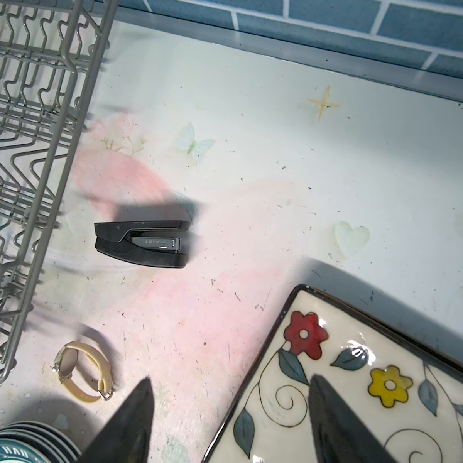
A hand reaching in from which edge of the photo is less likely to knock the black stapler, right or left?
right
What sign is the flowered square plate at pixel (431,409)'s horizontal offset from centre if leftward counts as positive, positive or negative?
negative
